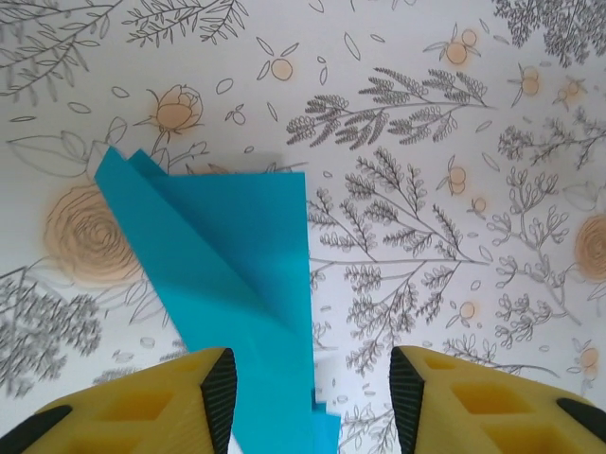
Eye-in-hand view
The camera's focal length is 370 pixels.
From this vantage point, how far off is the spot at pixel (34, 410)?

138 mm

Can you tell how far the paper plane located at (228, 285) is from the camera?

141 mm

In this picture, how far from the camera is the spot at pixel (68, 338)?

140 mm

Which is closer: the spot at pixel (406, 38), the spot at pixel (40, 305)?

the spot at pixel (40, 305)

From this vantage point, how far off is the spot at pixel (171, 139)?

147 mm

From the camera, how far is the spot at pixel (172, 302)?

143 mm

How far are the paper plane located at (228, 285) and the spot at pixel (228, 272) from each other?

5 mm

